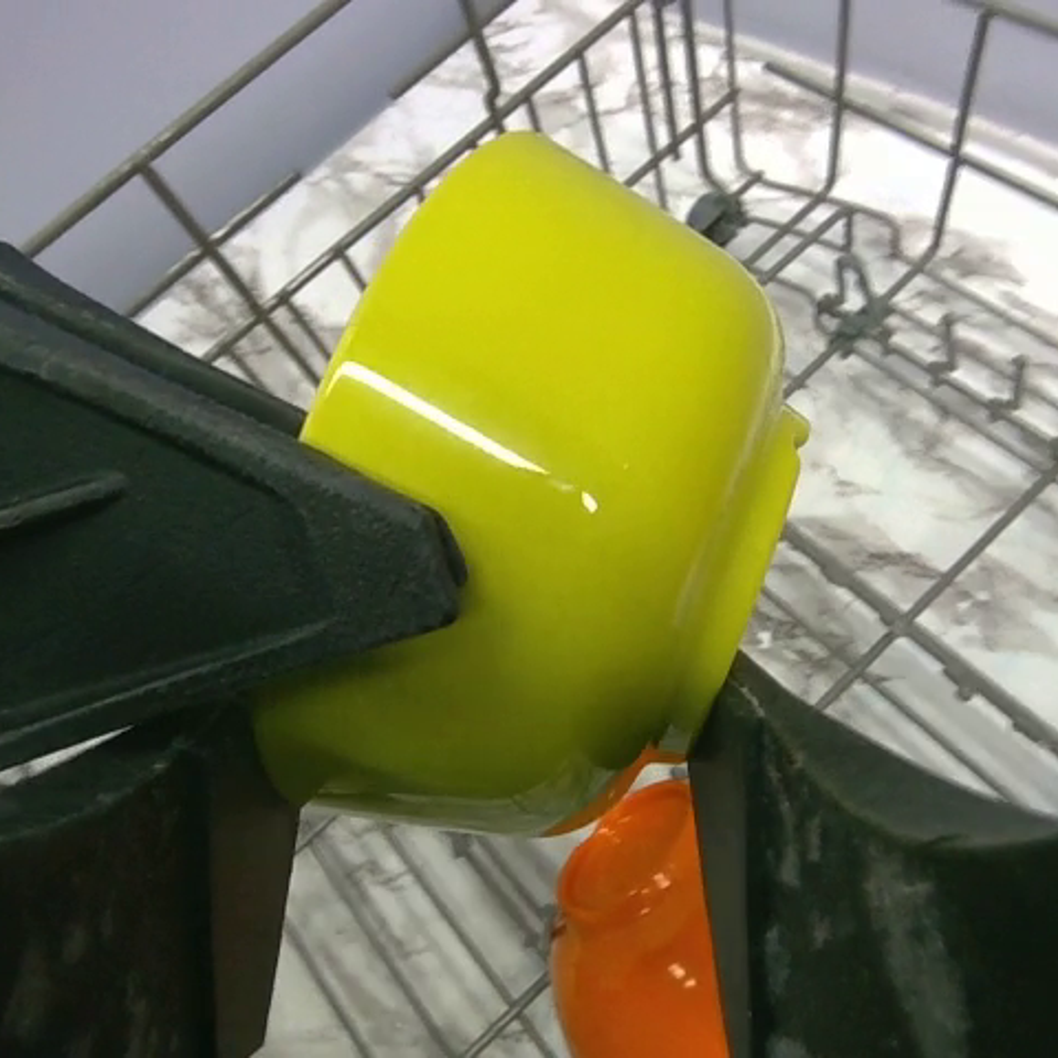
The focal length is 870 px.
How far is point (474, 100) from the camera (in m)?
0.610
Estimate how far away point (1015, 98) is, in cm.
47.5
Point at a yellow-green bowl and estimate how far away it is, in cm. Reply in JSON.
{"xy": [558, 364], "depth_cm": 9.7}
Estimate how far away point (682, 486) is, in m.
0.100
